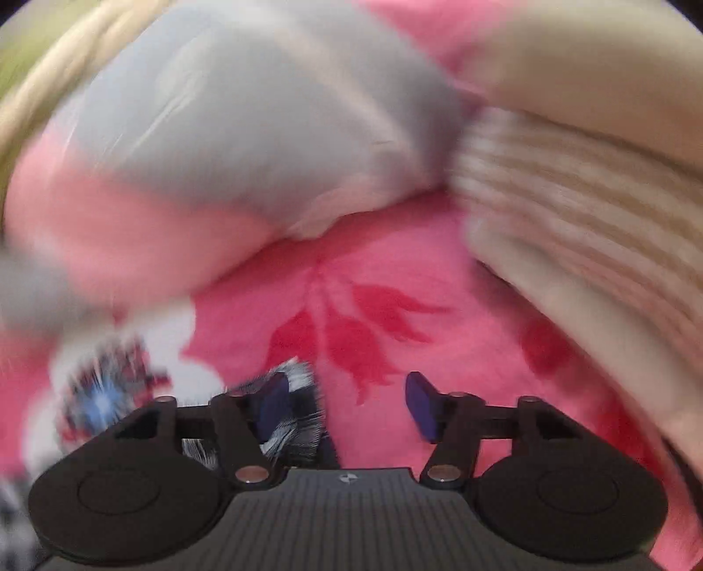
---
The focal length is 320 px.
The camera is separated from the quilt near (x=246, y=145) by 21 centimeters.
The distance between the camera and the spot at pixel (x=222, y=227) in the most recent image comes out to 25 centimeters.
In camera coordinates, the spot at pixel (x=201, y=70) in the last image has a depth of 17 centimeters.
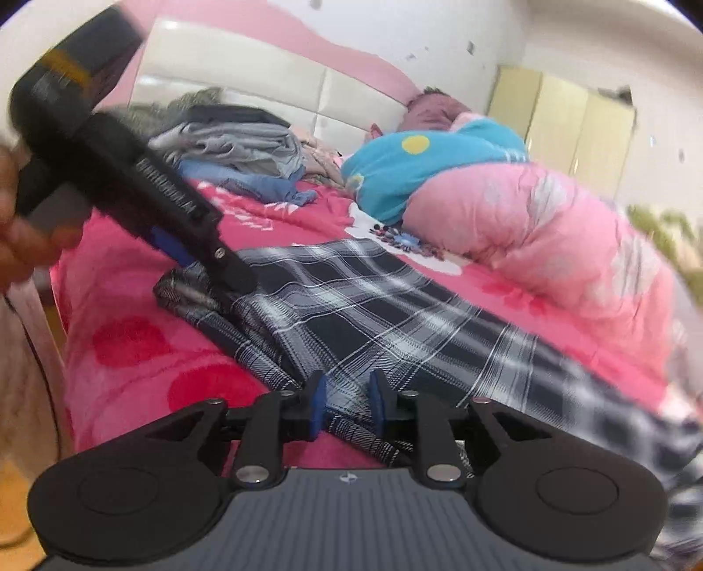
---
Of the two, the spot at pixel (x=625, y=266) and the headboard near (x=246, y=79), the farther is the headboard near (x=246, y=79).
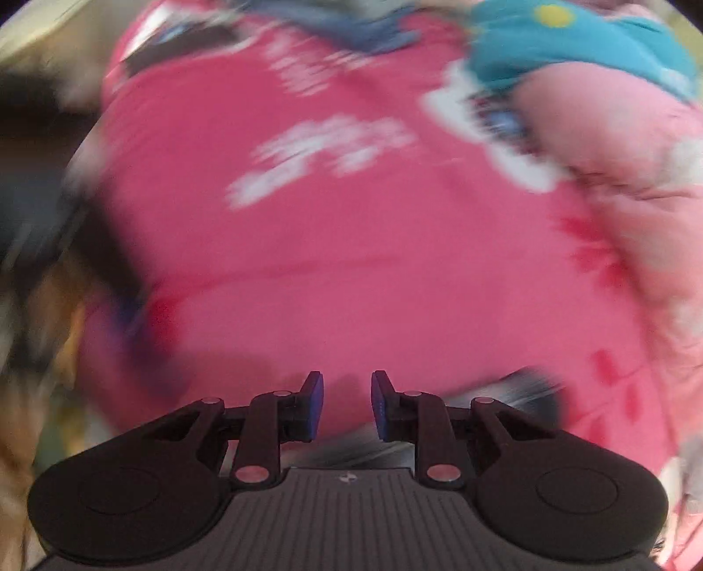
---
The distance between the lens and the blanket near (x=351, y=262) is 23 centimeters.
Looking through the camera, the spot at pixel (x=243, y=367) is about 19 centimeters away.
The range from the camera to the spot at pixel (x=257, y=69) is 30 centimeters.
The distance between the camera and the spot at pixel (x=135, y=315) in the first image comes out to 27 centimeters.
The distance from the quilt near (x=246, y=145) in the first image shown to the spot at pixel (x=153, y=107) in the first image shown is 8 centimeters.
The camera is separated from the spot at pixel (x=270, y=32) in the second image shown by 77 centimeters.
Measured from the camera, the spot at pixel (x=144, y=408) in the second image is 12 centimeters away.
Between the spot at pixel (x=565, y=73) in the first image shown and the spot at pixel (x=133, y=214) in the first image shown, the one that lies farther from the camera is the spot at pixel (x=133, y=214) in the first image shown.
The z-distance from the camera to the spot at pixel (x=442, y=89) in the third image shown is 37 centimeters.
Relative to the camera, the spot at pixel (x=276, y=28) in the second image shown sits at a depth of 77 centimeters.
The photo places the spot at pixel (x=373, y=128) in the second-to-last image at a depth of 121 centimeters.
